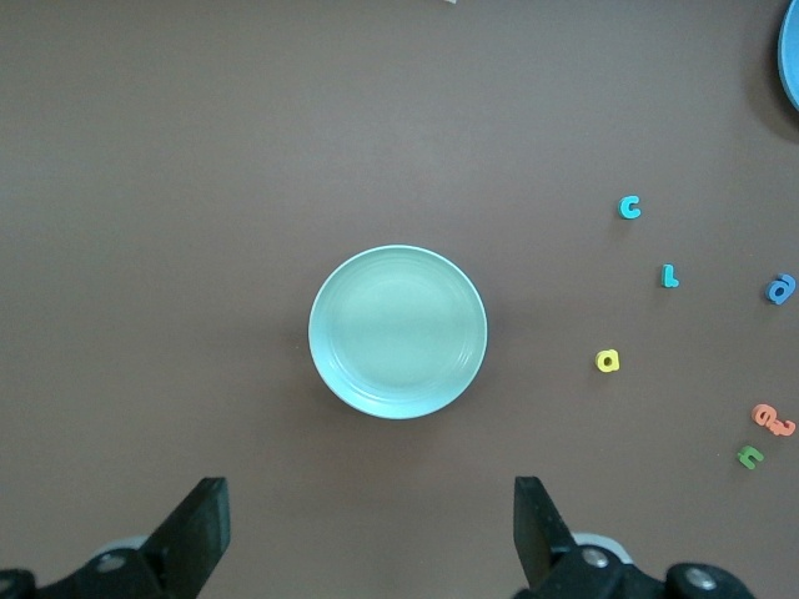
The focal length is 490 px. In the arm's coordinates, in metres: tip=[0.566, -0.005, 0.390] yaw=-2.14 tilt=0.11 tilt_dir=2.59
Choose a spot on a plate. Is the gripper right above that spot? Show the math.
Plate: at (397, 327)
Where the gripper would land: (393, 293)
Offset right in the picture ≈ 0.003 m
Offset up in the picture ≈ -0.040 m
Picture right, in the arm's axes = (cos(yaw), sin(yaw)) = (cos(-2.14), sin(-2.14)) = (-0.539, -0.842)
Picture up, in the arm's axes = (-sin(yaw), cos(yaw)) = (0.842, -0.539)
Move = offset right × picture right + offset up × picture up = 0.003 × (-0.539, -0.842) + (-0.040) × (0.842, -0.539) = (-0.035, 0.019) m
Target = tip + move = (0.566, -0.005) + (-0.035, 0.019) = (0.531, 0.014) m
Distance to move = √((-0.035)² + 0.019²) = 0.040 m
Lined up (within 0.02 m)? 0.040 ≥ 0.02, so no
